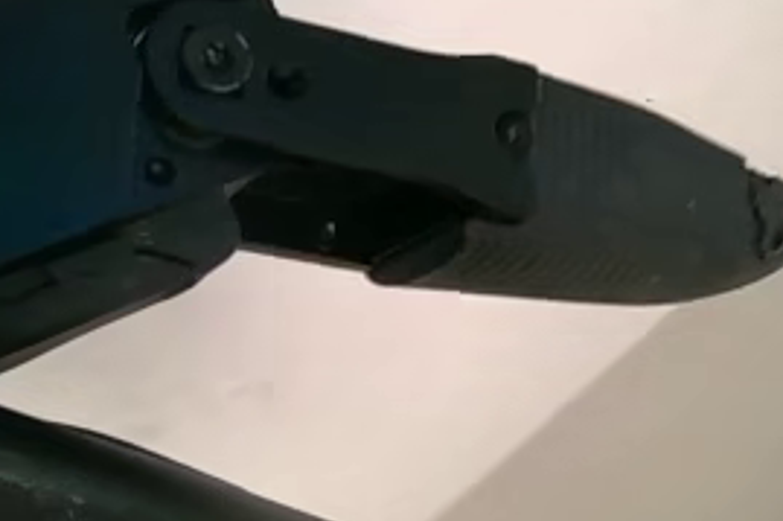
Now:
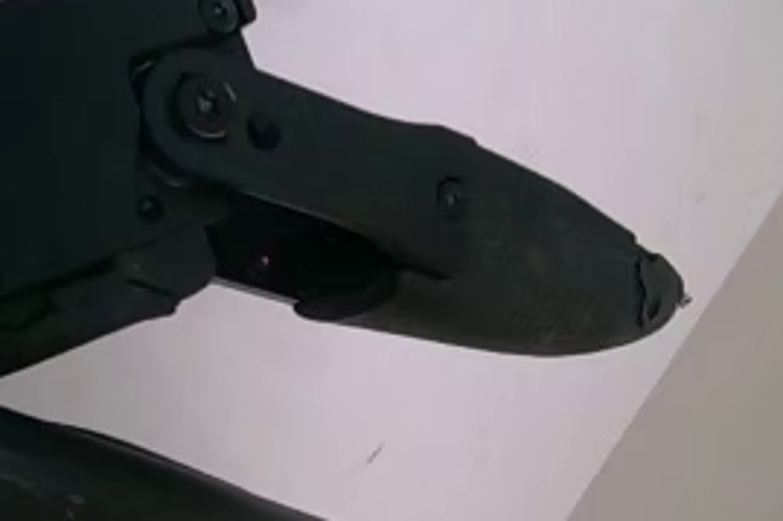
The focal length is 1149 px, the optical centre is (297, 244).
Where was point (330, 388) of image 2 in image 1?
[226, 306]
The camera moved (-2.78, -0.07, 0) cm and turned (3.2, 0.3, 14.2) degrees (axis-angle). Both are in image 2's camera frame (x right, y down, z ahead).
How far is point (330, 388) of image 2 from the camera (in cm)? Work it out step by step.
In image 1: (226, 306)
Lens distortion: small
Corrected for the turn = (226, 306) rotated by (-3.2, -0.3, -14.2) degrees = (245, 386)
Parallax in x = 245 - 330 = -85 px
Pixels from centre = 245 - 297 = -52 px
Depth = (focal length * move right - pixels from centre * move ahead) / parallax = (1149 * (-2.78) - (-52) * 0) / (-85) = (-3194.22 - 0) / (-85) = -3194.22 / (-85) = 37.6 cm
